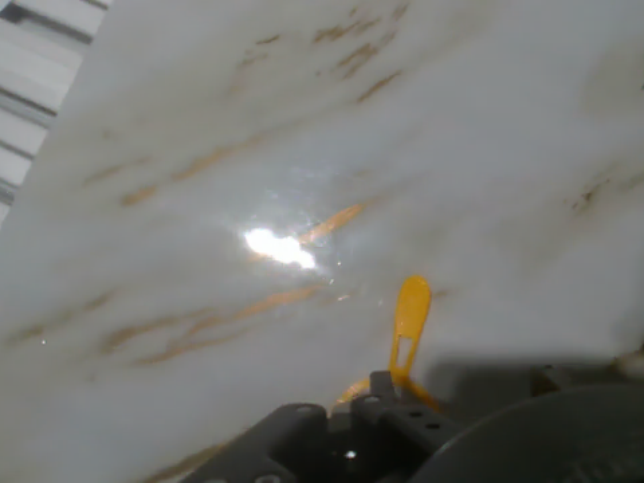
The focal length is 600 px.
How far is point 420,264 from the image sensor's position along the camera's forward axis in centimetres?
31.4

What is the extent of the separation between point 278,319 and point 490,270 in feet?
0.372

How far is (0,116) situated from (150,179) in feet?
0.287

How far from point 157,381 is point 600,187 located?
0.824 ft

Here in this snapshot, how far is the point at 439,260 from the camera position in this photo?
0.314 metres

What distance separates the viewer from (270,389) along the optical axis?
1.029 ft

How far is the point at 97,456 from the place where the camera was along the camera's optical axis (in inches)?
12.44

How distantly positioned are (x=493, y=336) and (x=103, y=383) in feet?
0.662

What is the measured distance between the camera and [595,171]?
31.2 cm

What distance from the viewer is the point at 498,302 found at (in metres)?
0.310

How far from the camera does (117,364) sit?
32.0cm

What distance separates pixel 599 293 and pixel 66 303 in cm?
27.6

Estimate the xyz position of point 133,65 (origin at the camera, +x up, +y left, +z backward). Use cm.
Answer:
(9.4, 10.0, -33.2)

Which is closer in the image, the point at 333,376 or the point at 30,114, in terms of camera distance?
the point at 333,376

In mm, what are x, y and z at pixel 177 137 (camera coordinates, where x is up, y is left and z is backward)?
(55, 76, -327)

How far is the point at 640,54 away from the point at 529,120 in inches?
2.71

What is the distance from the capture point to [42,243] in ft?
1.074

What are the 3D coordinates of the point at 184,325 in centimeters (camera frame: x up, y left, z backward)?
(-4.4, 7.1, -31.9)

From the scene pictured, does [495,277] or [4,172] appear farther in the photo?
[4,172]

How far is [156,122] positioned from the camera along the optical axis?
32.9 cm

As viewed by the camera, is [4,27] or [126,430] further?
[4,27]
